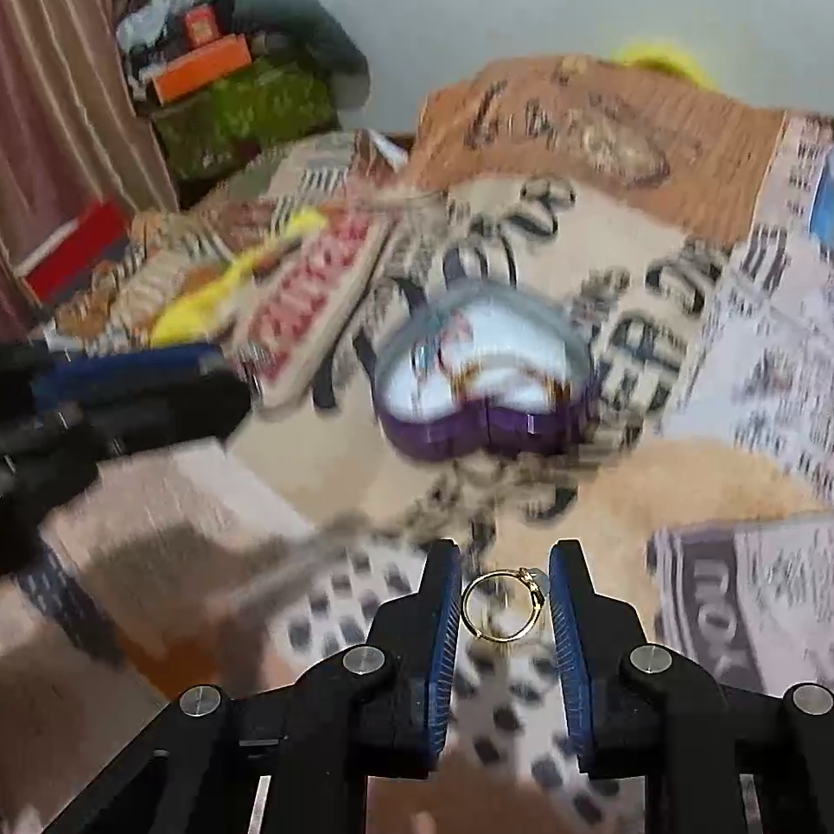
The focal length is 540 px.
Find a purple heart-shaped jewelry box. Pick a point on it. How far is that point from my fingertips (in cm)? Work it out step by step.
Where the fingertips would meet: at (500, 574), depth ≈ 12.9 cm
Purple heart-shaped jewelry box: at (487, 368), depth ≈ 24.7 cm
Forward = object depth − fingertip depth = 24.7 − 12.9 = 11.8 cm
Right of the fingertips ≈ -0.5 cm
Down from the fingertips ≈ -6.4 cm
Total distance = √(forward² + right² + down²) = √(11.8² + (-0.5)² + (-6.4)²) = 13.4 cm
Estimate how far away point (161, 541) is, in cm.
20.0
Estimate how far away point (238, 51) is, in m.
1.038
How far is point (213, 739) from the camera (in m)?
0.058
